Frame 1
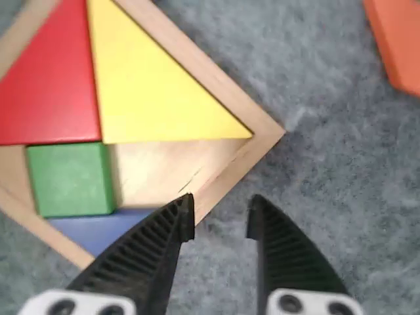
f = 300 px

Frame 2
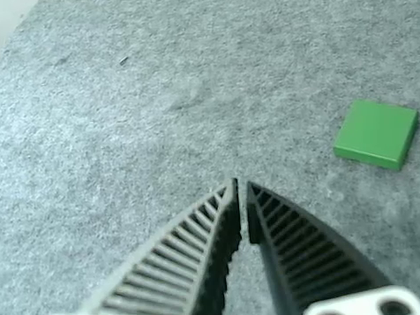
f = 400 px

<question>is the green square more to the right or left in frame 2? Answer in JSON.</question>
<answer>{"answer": "right"}</answer>
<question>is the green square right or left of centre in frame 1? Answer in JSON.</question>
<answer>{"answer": "left"}</answer>
